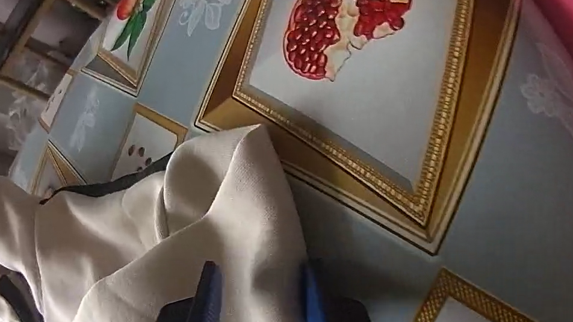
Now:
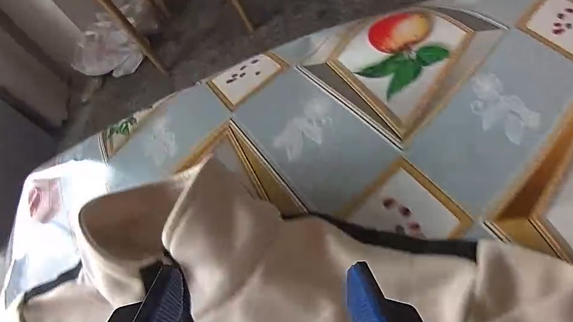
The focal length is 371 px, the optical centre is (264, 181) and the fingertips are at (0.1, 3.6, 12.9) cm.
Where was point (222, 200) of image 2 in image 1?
out of view
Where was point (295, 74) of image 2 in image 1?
[80, 77]
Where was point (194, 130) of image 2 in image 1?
[33, 162]
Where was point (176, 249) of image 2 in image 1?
out of view
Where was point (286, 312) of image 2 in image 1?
[67, 279]
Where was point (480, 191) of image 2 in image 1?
[188, 96]
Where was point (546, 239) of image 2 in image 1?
[253, 107]
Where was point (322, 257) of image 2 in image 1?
[71, 223]
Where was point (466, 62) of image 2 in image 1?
out of view
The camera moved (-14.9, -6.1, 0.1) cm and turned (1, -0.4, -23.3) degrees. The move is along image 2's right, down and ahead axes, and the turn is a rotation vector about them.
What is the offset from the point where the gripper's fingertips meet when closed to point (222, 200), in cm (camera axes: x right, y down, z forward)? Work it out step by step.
Same point in image 1: out of view, so can't triangulate
Depth ≈ 20.7 cm
Right of the camera = (x - centre x) * depth / focal length = (222 - 264) * 20.7 / 371 = -2.3 cm
Down from the camera = (y - centre y) * depth / focal length = (200 - 181) * 20.7 / 371 = 1.1 cm
Offset = (right, down, depth) - fingertips = (-2.3, 1.1, 20.7) - (0.1, 3.6, 12.9) = (-2.4, -2.5, 7.8) cm
Is that point where the fingertips would close? no
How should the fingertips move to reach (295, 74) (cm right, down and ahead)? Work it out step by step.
Same point in image 1: (80, 77)
Lens distortion: too large to triangulate
Depth ≈ 31.6 cm
Right of the camera ≈ 2.7 cm
Down from the camera ≈ -9.4 cm
Offset = (right, down, depth) - fingertips = (2.7, -9.4, 31.6) - (0.1, 3.6, 12.9) = (2.6, -13.0, 18.7) cm
Is that point where the fingertips would close? no
